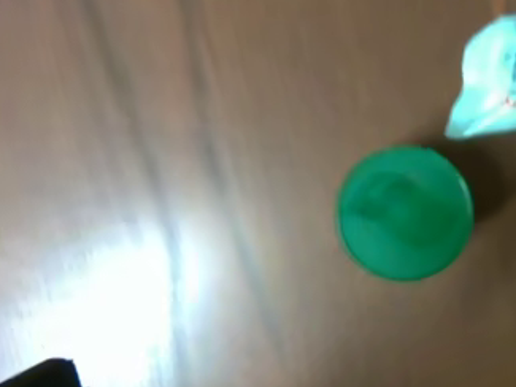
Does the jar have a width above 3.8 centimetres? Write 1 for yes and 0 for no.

1

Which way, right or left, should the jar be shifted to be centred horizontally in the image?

Left

